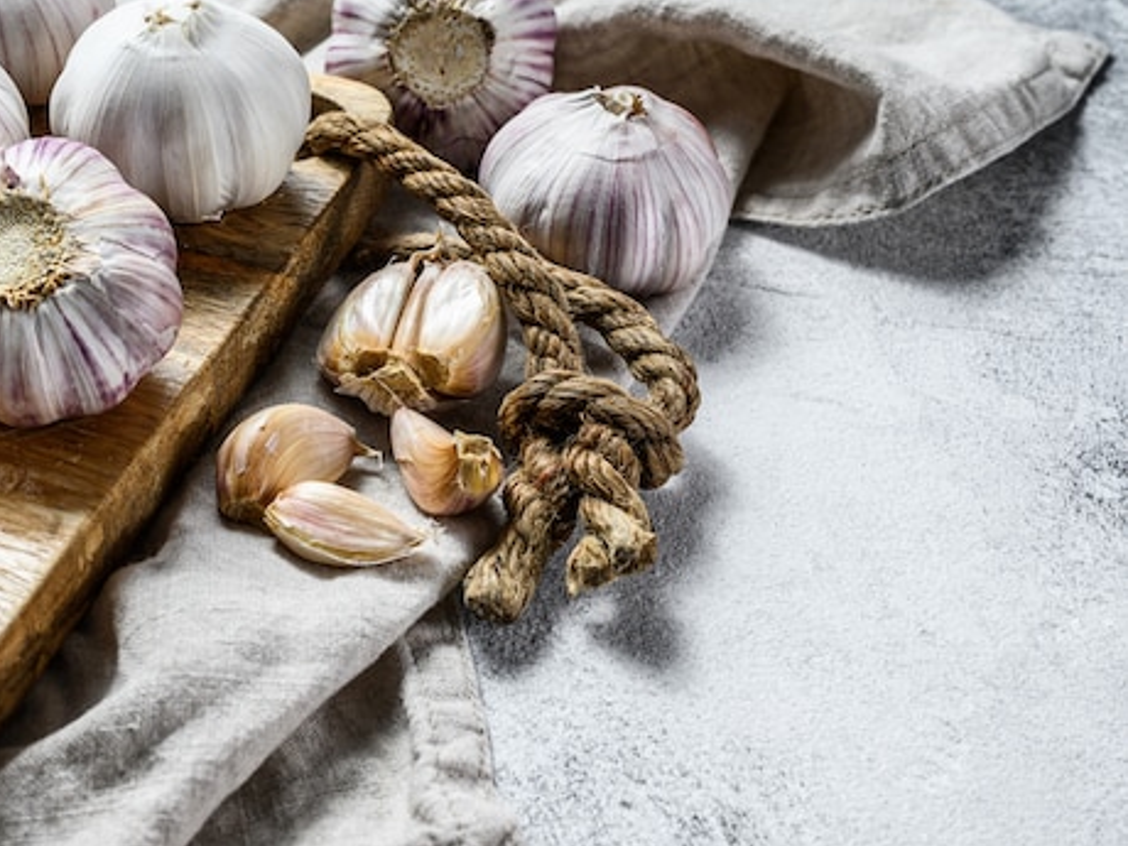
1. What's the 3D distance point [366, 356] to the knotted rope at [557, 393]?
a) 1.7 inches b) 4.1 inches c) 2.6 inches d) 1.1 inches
a
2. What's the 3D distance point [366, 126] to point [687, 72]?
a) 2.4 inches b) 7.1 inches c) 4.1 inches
c
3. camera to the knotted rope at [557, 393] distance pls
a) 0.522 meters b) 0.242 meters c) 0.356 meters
a
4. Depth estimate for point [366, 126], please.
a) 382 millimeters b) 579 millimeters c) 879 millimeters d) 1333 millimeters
b
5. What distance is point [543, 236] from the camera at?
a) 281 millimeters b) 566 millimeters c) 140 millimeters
b
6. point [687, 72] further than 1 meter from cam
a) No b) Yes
a
